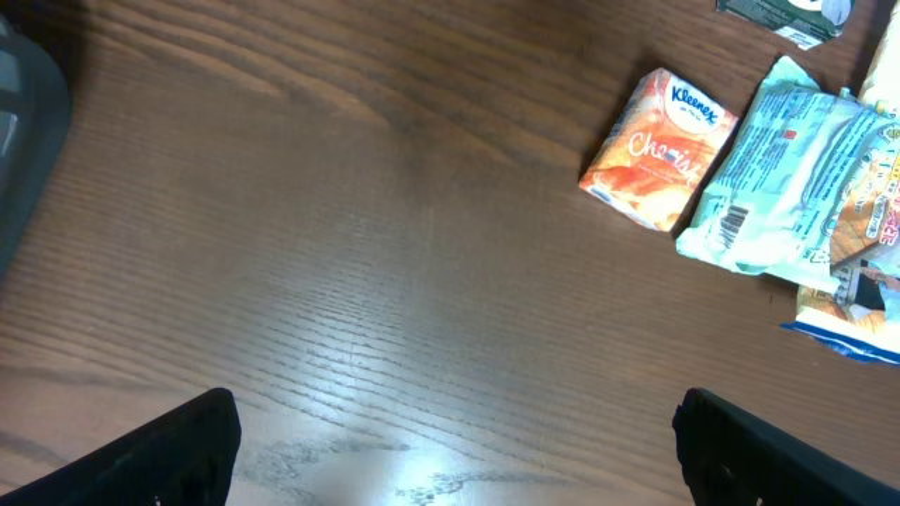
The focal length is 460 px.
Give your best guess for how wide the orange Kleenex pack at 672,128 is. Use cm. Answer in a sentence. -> The breadth of the orange Kleenex pack at 672,128 is about 5.4 centimetres.
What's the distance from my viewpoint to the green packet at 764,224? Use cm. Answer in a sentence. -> The z-distance from the camera to the green packet at 764,224 is 24.4 centimetres.
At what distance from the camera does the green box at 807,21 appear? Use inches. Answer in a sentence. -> Looking through the camera, the green box at 807,21 is about 9.8 inches away.
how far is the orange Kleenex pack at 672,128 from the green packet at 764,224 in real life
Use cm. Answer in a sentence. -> The estimated distance from the orange Kleenex pack at 672,128 to the green packet at 764,224 is 7.2 centimetres.
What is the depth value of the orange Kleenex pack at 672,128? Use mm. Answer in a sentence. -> Measured from the camera, the orange Kleenex pack at 672,128 is 240 millimetres away.
